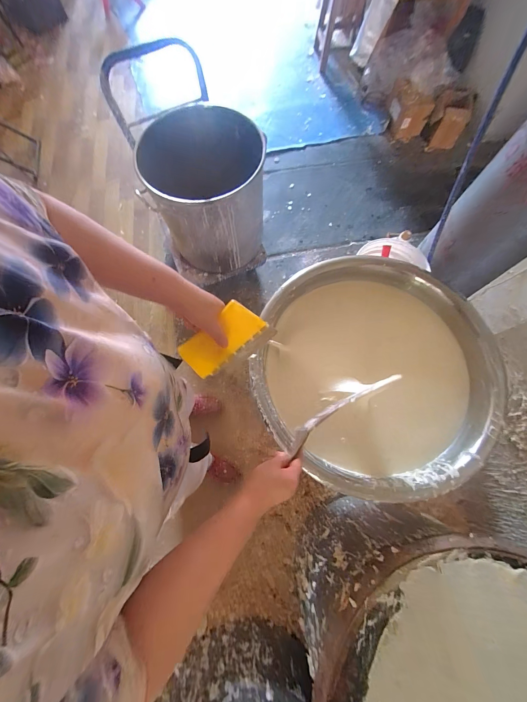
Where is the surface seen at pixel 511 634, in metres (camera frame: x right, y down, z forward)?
(0.420, 0.480, 0.462)

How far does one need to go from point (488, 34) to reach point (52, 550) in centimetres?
202.2

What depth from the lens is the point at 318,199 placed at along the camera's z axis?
1552 mm

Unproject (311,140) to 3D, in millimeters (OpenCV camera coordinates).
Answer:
(284, -1250, 1621)

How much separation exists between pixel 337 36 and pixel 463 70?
0.773 metres

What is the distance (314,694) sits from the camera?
0.462 meters

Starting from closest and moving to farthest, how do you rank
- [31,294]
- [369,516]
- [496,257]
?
[31,294] → [369,516] → [496,257]

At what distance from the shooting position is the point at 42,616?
0.524ft

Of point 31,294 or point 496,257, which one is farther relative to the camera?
point 496,257

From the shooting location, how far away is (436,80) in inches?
51.47

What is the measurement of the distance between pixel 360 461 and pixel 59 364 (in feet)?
2.065

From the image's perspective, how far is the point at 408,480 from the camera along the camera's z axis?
1.883 feet

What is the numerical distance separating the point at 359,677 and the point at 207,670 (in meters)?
0.643

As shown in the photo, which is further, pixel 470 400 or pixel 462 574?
pixel 470 400

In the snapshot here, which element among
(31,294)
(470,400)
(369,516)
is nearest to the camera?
(31,294)

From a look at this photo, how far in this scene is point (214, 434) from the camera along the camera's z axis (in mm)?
1247

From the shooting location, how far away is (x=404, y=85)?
1.373 m

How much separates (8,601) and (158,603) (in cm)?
24.4

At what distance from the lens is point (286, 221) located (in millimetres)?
1575

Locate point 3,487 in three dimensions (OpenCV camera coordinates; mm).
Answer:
(-146, 77, 153)

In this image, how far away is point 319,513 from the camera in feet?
3.599

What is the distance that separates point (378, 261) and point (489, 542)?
63.7 cm

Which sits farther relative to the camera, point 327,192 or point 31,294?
point 327,192
